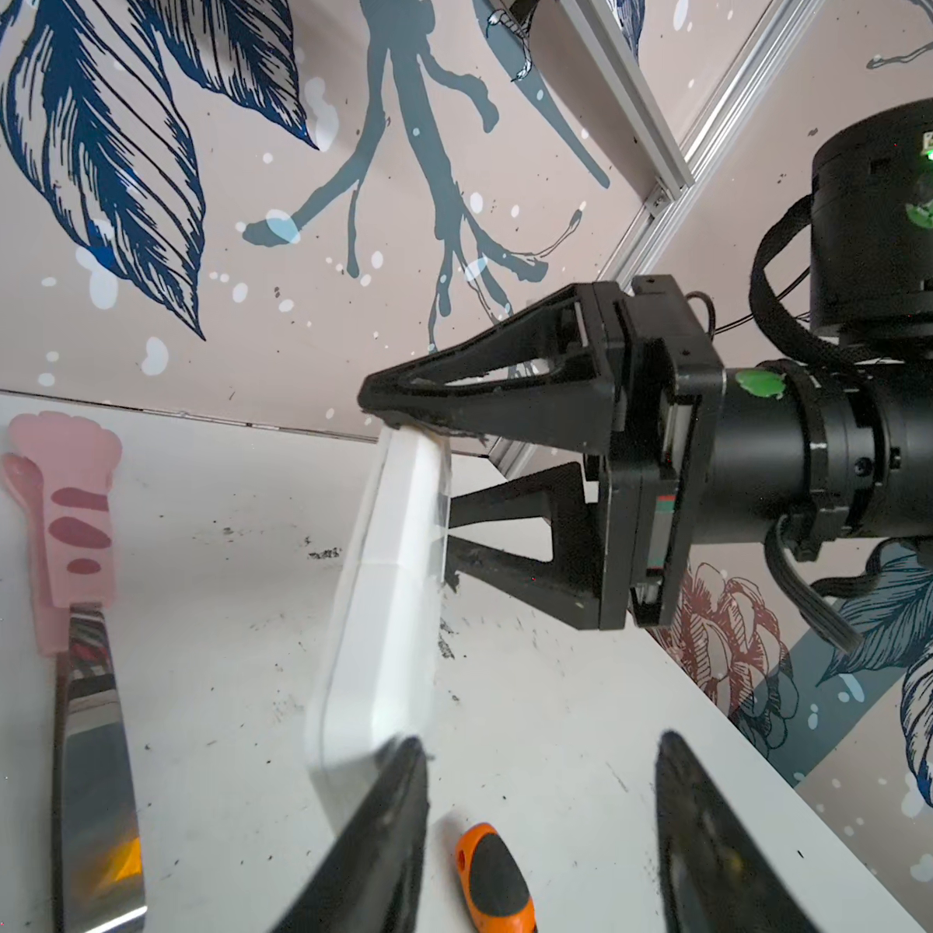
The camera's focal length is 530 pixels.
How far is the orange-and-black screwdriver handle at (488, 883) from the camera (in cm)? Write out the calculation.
Physical span ≈ 2.6 cm
Edges: (464, 892), (521, 873)
Apparent span = √((521 − 464)² + (892 − 873)²) = 60 px
Depth = focal length × physical span / apparent span = 530 × 2.6 / 60 = 23.0 cm
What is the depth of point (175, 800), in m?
0.20
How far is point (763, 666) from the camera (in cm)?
59.1
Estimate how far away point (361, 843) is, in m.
0.07
